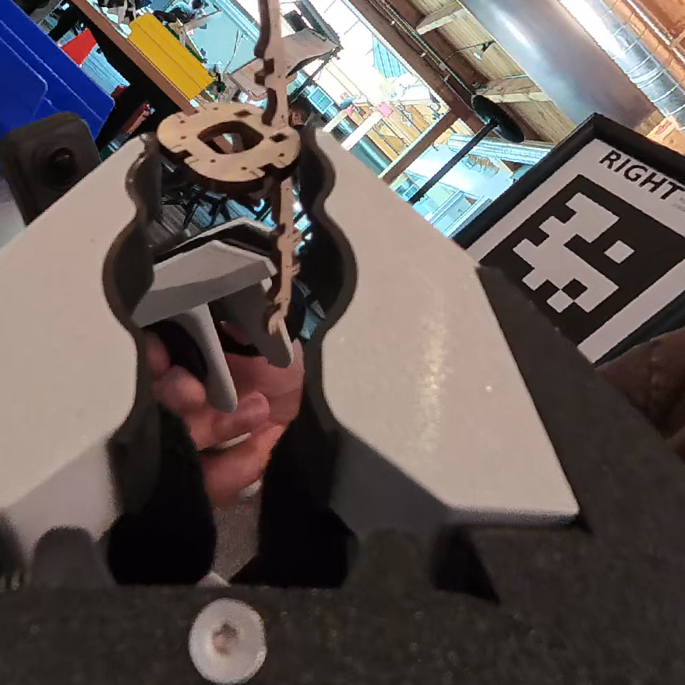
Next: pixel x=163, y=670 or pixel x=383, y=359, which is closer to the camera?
Pixel x=163, y=670.
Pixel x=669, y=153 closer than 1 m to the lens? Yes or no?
Yes.
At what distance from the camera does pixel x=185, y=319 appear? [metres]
About 0.216 m.
